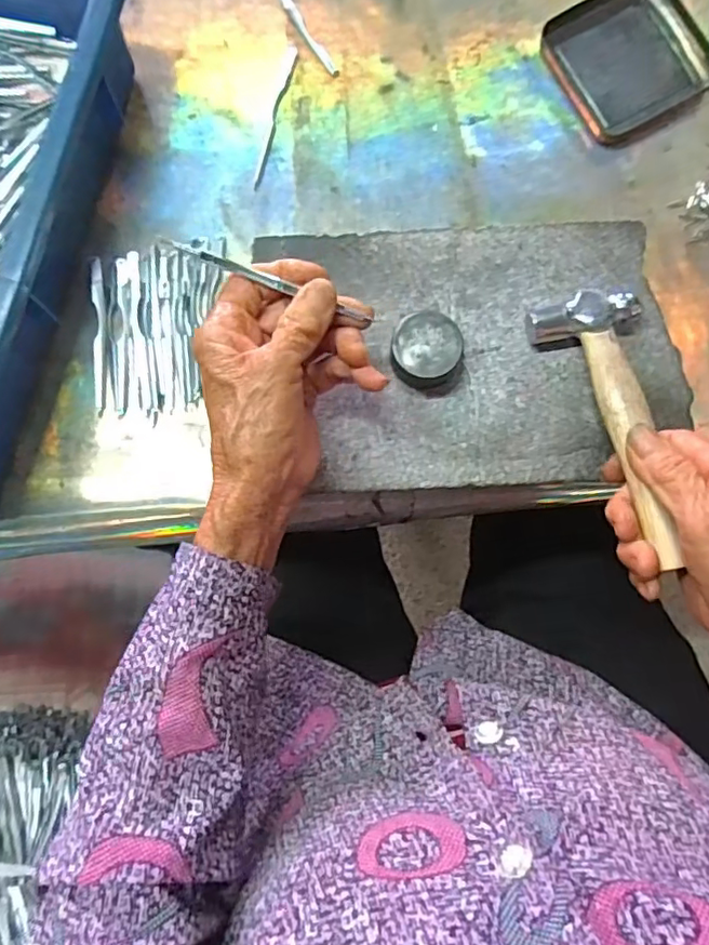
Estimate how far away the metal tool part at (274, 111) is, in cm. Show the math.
Opposite edges: (295, 46), (253, 190)
Physical size ≈ 10.2 cm
Apparent size = √((295 - 253)² + (190 - 46)²) = 150 px
Focal length ≈ 620 px
Depth = focal length × physical size / apparent size = 620 × 10.2 / 150 = 42.2 cm
